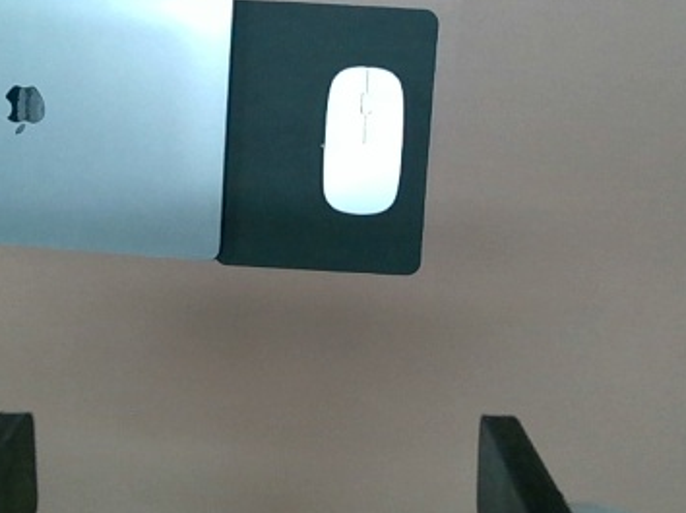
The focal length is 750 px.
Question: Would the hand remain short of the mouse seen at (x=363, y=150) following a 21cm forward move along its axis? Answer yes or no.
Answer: Yes.

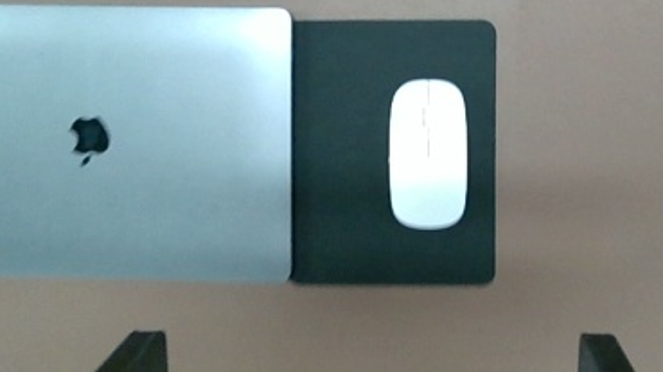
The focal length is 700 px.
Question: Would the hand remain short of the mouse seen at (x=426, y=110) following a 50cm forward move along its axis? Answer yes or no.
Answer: No.

